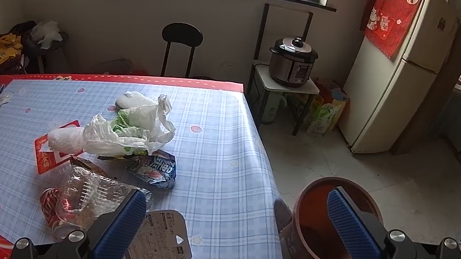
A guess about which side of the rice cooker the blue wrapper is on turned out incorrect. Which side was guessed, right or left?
right
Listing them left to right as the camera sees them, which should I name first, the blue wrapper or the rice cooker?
the blue wrapper
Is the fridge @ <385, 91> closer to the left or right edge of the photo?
right
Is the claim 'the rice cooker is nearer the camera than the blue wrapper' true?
no
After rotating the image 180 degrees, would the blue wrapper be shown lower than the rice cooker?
no
